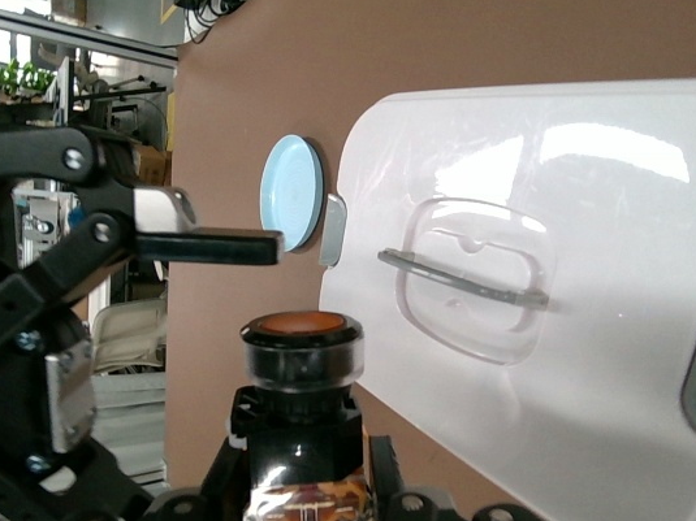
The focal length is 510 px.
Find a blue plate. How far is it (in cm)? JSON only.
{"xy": [293, 176], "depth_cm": 80.6}
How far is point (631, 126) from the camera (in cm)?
24.2
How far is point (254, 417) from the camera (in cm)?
13.7
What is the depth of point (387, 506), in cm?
11.5
